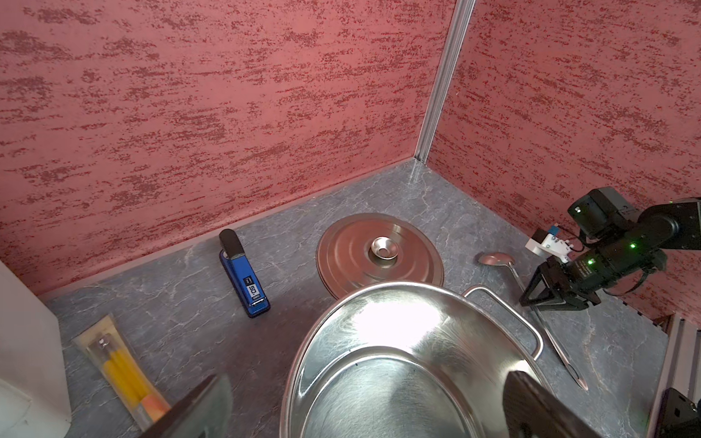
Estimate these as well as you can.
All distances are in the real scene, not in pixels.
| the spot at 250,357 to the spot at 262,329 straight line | 43 millimetres |
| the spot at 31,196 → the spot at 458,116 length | 901 millimetres |
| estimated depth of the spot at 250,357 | 430 millimetres |
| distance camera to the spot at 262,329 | 463 millimetres |
